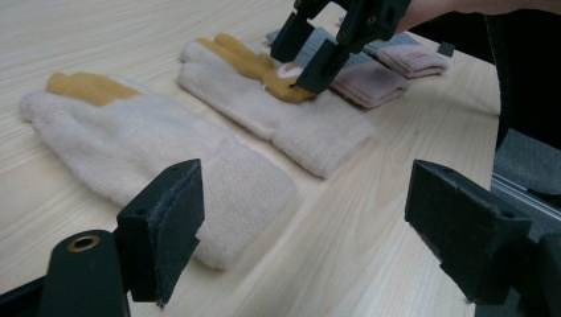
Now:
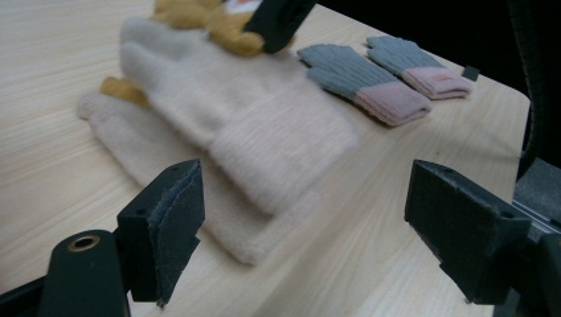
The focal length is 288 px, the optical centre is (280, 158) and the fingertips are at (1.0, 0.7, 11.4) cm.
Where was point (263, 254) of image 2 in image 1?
[233, 257]
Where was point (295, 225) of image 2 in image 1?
[267, 222]
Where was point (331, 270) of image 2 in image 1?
[309, 266]
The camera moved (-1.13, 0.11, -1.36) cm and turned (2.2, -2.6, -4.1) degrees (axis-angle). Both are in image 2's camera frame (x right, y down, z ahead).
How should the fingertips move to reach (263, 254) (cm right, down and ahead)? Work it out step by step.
Same point in image 1: (233, 257)
Lens distortion: small
Without the rotation = (233, 257) rotated by (-2.2, 2.6, 4.1) degrees = (238, 266)
Disparity in x = 238 - 263 = -25 px
Pixels from centre = 238 - 280 = -42 px
Depth = (focal length * move right - pixels from centre * move ahead) / disparity = (288 * (-1.13) - (-42) * (-1.36)) / (-25) = (-325.44 - 57.12) / (-25) = -382.56 / (-25) = 15.3 cm
Right of the camera = (x - centre x) * depth / focal length = (263 - 280) * 15.3 / 288 = -0.9 cm
Down from the camera = (y - centre y) * depth / focal length = (254 - 158) * 15.3 / 288 = 5.1 cm
Offset = (right, down, depth) - fingertips = (-0.9, 5.1, 15.3) - (1.0, 0.7, 11.4) = (-1.9, 4.4, 3.9) cm
Would the fingertips close on that exact spot? no
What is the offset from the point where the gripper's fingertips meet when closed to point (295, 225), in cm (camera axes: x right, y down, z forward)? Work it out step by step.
Same point in image 1: (267, 222)
Lens distortion: small
Without the rotation = (267, 222) rotated by (-2.2, 2.6, 4.1) degrees = (275, 233)
Disparity in x = 275 - 295 = -20 px
Pixels from centre = 275 - 280 = -5 px
Depth = (focal length * move right - pixels from centre * move ahead) / disparity = (288 * (-1.13) - (-5) * (-1.36)) / (-20) = (-325.44 - 6.8) / (-20) = -332.24 / (-20) = 16.6 cm
Right of the camera = (x - centre x) * depth / focal length = (295 - 280) * 16.6 / 288 = 0.9 cm
Down from the camera = (y - centre y) * depth / focal length = (225 - 158) * 16.6 / 288 = 3.9 cm
Offset = (right, down, depth) - fingertips = (0.9, 3.9, 16.6) - (1.0, 0.7, 11.4) = (-0.1, 3.2, 5.2) cm
Would the fingertips close on that exact spot? no
